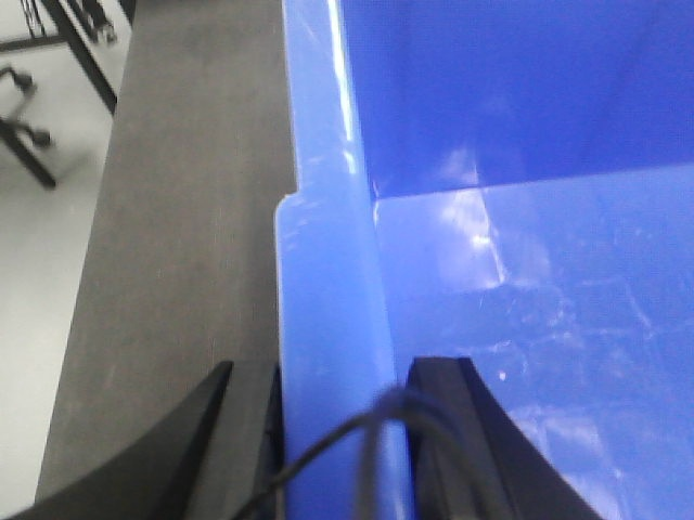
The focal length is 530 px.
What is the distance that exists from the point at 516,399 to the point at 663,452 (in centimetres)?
6.5

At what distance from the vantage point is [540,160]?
0.995 ft

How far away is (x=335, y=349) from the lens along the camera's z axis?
107 millimetres

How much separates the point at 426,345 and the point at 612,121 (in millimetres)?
149

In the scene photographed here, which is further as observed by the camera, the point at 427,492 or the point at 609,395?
the point at 609,395

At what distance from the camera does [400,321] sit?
29.3 centimetres

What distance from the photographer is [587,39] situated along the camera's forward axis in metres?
0.23

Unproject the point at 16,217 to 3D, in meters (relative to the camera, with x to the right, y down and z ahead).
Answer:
(-1.330, -0.087, 2.270)

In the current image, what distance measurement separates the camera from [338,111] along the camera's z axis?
14.0 centimetres

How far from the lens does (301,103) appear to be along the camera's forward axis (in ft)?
0.47

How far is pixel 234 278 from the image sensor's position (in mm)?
522

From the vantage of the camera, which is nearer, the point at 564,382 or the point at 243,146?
the point at 564,382

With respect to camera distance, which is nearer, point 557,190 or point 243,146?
point 557,190

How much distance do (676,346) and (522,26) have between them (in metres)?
0.18

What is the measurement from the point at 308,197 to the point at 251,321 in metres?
0.38

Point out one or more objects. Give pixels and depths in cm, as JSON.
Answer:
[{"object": "belt", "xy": [185, 217], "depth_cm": 59.6}]

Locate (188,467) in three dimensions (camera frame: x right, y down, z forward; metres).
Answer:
(-0.020, 0.032, 0.076)

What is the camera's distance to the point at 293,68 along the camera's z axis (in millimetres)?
154
